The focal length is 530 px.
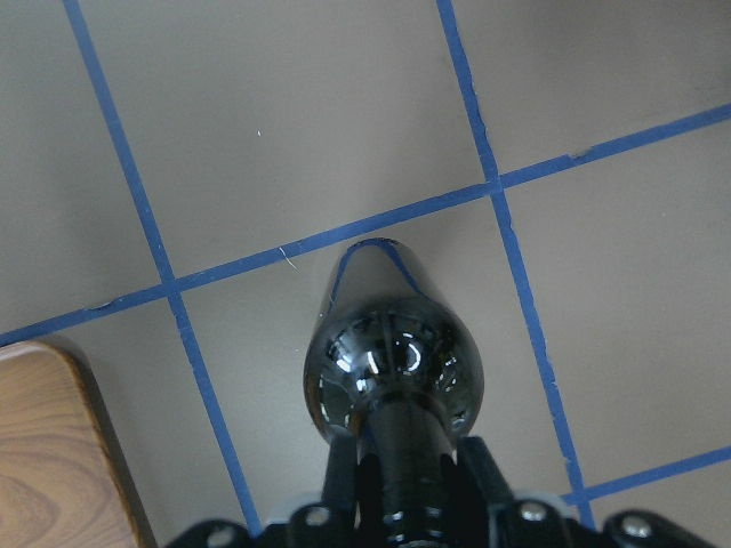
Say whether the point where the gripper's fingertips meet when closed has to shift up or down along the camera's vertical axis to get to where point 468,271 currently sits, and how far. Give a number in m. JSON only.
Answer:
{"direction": "up", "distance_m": 0.060}

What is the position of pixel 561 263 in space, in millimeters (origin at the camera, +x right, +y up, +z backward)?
(138, 8, -380)

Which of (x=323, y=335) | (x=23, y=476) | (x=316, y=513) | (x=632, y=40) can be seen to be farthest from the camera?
(x=23, y=476)

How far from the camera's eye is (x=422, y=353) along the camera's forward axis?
0.197 meters

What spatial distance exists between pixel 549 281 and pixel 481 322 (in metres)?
0.057

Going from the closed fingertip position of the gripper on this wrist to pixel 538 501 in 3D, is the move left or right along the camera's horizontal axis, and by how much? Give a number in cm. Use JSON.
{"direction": "right", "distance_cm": 2.6}

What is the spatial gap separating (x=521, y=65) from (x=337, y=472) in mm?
321

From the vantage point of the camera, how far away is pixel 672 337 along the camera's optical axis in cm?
38.5

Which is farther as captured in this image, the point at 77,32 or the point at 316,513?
the point at 77,32

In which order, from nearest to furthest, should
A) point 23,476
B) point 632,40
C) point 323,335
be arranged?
point 323,335
point 632,40
point 23,476

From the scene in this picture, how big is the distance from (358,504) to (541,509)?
0.044 m

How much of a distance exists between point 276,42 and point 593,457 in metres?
0.377

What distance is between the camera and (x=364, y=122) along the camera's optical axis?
371 millimetres

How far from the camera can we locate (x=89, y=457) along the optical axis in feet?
1.309

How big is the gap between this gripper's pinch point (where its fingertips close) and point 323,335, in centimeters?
7.0

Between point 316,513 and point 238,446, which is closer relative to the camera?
point 316,513

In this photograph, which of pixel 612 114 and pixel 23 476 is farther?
pixel 23 476

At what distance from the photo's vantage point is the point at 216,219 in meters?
0.381

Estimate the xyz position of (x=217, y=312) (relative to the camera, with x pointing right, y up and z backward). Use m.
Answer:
(-0.110, -0.028, -0.388)

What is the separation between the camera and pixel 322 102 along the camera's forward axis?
370 mm

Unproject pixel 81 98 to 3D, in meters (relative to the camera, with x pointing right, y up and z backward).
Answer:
(-0.201, 0.124, -0.373)

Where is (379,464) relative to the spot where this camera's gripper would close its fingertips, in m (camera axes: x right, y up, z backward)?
(-0.009, 0.006, 0.016)

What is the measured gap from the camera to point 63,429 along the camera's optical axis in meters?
0.397

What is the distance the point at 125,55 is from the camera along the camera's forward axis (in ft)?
1.211

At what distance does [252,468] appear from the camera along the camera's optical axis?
401 millimetres

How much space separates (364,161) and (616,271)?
0.642ft

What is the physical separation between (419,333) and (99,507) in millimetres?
339
